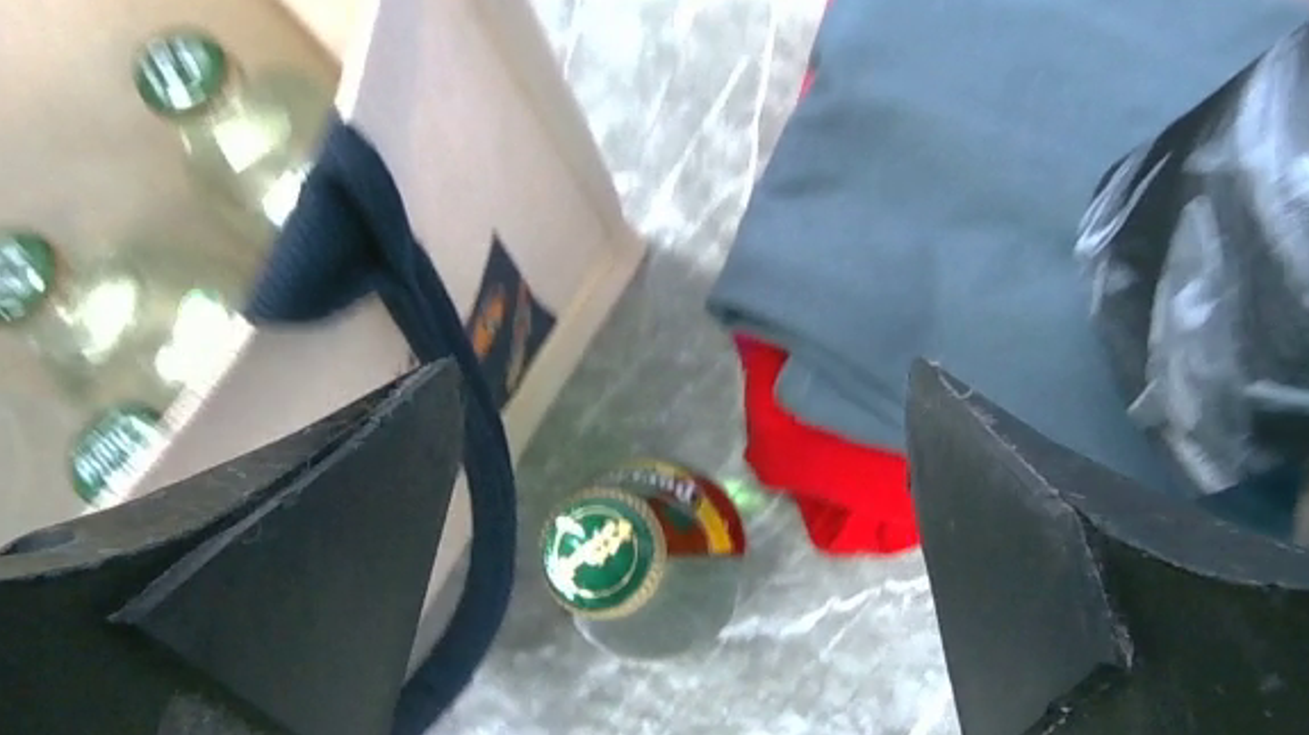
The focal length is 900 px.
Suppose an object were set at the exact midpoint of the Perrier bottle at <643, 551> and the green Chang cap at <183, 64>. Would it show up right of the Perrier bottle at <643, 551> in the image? no
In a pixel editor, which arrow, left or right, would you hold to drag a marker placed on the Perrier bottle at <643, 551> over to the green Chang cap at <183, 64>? left
